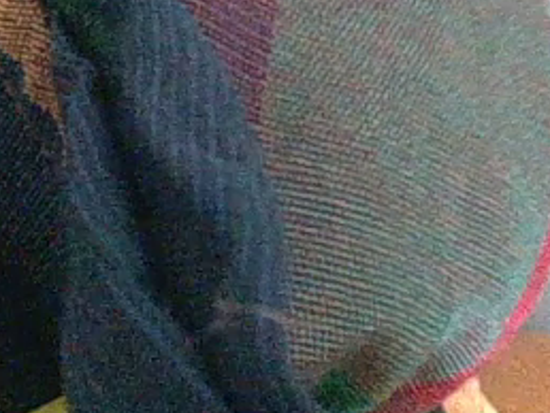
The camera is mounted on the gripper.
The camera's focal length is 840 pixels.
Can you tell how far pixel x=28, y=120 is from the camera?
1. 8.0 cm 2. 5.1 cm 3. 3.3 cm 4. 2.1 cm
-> 1
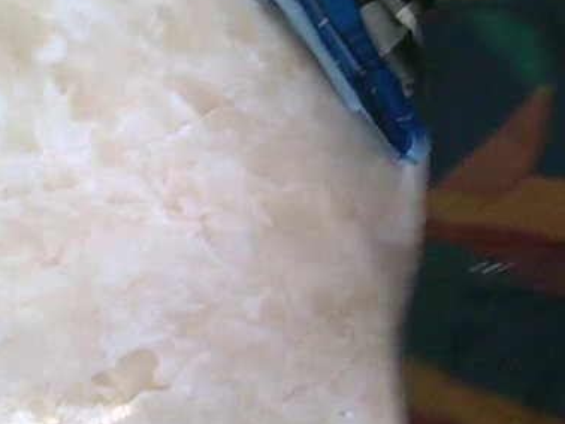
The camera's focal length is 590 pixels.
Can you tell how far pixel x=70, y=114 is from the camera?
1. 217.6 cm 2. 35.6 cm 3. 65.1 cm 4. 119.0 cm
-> 2
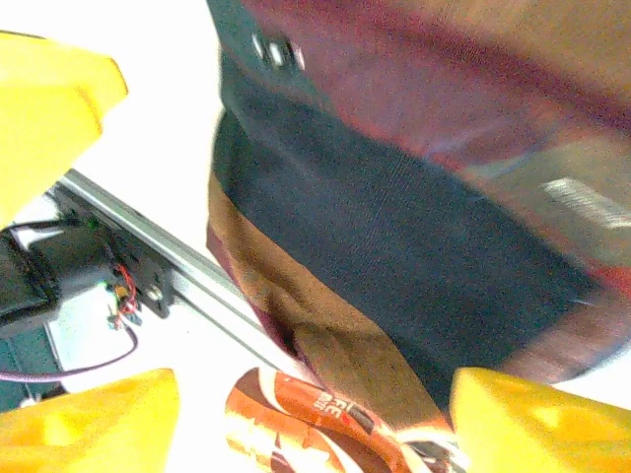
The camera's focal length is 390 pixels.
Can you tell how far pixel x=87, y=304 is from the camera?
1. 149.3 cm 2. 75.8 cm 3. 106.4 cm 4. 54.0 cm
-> 4
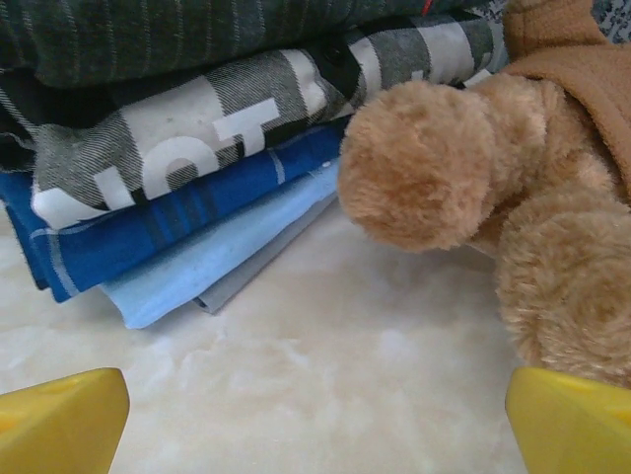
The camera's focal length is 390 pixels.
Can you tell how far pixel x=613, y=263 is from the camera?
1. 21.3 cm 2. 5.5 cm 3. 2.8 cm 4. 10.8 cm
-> 4
